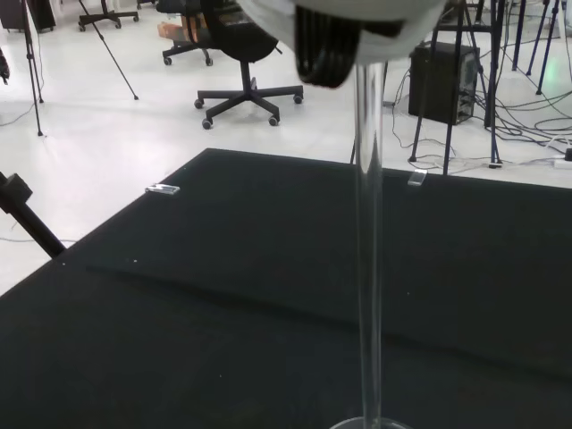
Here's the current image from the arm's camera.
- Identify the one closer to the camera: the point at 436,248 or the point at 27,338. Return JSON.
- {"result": "point at 27,338"}
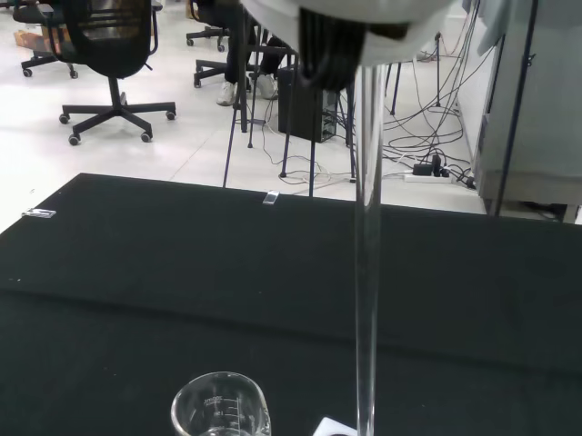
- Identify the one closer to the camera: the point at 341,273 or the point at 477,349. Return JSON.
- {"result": "point at 477,349"}
